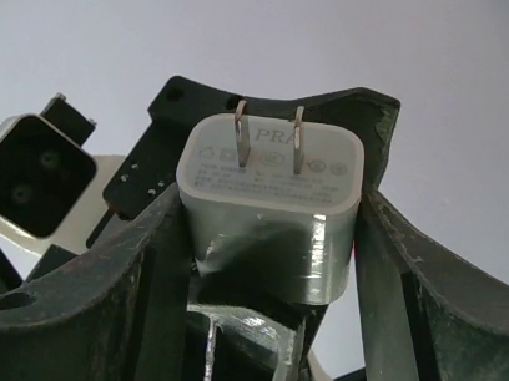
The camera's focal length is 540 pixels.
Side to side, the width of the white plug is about thirty-nine millimetres.
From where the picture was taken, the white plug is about one hundred seventeen millimetres away.
